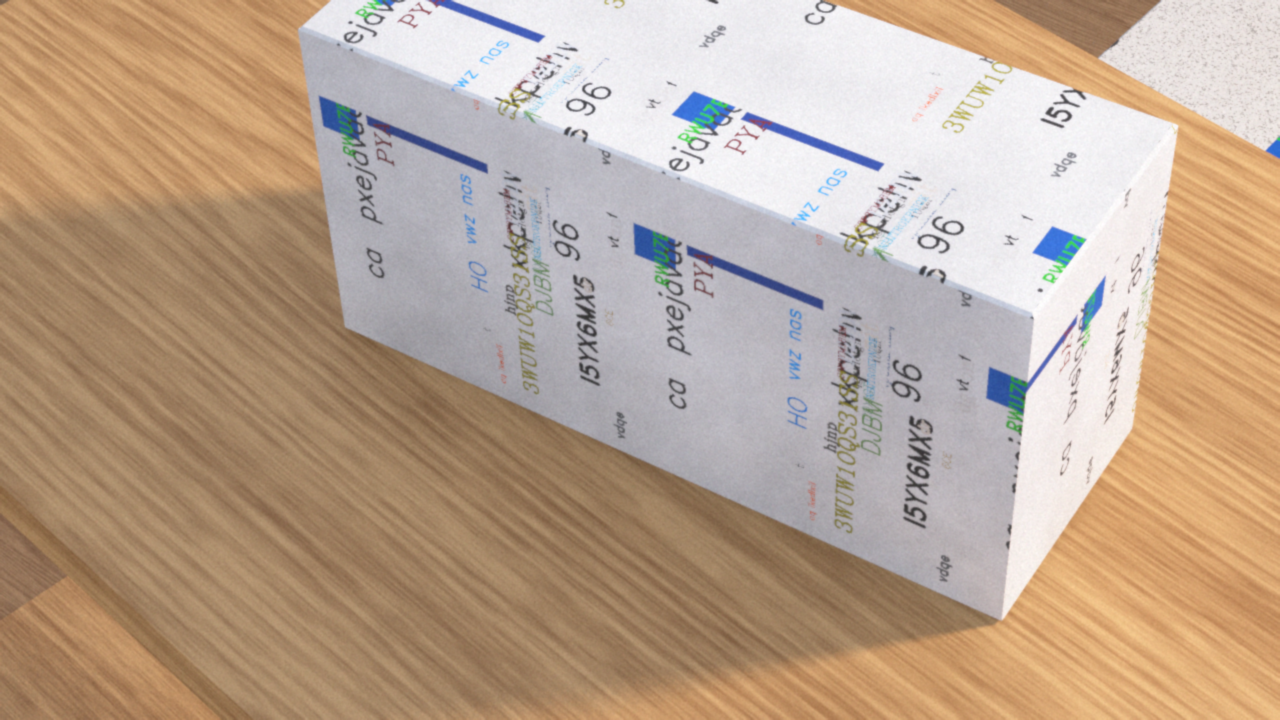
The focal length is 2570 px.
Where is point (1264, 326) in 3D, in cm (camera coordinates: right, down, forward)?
(15.0, -0.8, 61.7)

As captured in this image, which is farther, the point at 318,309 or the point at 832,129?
the point at 318,309

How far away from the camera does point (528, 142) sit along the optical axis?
1.777 feet

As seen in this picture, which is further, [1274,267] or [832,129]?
[1274,267]

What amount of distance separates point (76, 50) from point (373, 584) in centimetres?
21.5

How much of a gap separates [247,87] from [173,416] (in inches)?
4.80

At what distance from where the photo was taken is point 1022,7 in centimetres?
270.9

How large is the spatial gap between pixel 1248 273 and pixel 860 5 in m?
0.141

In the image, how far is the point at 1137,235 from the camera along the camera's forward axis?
1.751ft

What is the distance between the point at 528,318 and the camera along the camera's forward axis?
1.907 ft

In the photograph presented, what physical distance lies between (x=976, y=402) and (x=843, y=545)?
0.068m

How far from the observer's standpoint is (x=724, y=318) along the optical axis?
54.2 centimetres

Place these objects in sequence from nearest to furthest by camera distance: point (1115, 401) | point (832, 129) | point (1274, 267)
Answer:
point (832, 129)
point (1115, 401)
point (1274, 267)

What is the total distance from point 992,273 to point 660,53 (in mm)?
95

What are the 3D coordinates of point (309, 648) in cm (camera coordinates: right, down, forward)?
(-7.2, 6.2, 55.7)

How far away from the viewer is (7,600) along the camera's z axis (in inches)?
85.90

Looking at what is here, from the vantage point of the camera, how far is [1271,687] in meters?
0.542

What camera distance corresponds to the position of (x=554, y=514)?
1.910 ft

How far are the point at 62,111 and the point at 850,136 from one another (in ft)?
0.837

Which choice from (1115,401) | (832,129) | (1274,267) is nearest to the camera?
(832,129)

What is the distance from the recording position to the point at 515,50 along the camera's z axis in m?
0.552

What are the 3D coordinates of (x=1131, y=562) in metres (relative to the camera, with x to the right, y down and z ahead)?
(0.108, 0.045, 0.567)
